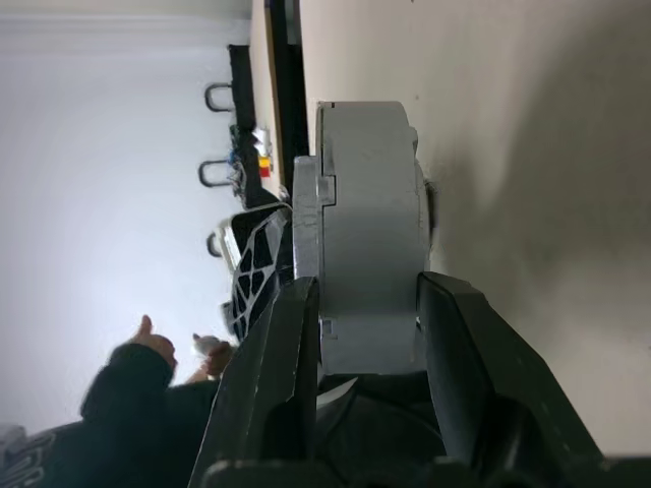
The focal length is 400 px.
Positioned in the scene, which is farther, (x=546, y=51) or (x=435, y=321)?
(x=546, y=51)

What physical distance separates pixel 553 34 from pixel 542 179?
5.0 centimetres

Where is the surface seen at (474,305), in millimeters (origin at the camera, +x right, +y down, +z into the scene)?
(30, 11, 76)

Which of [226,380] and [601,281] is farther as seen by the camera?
[601,281]

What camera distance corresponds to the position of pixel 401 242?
0.320 ft

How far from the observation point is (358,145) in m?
0.106

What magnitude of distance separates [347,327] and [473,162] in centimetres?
12.3

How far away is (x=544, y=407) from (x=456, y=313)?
0.021m

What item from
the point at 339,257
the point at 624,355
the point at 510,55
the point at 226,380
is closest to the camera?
the point at 226,380

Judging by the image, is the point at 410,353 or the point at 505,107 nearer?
the point at 410,353

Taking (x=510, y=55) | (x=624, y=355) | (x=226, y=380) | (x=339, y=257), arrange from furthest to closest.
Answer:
1. (x=510, y=55)
2. (x=624, y=355)
3. (x=339, y=257)
4. (x=226, y=380)

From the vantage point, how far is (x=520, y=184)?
15.7cm

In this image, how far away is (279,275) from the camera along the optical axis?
0.143 m

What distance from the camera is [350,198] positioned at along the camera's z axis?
0.099 meters

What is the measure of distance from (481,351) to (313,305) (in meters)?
0.034

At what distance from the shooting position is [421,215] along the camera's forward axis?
98mm

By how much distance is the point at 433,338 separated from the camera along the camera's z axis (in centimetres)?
8.5

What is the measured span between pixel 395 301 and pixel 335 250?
20 mm

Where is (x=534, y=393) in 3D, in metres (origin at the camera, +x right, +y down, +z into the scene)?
(0.033, 0.022, 0.060)

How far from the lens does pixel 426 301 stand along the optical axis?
9.0cm

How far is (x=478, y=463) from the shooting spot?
6.6 cm

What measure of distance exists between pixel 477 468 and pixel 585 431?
0.019m

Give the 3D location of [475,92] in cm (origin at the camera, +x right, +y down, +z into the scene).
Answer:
(7.1, -7.1, 18.2)
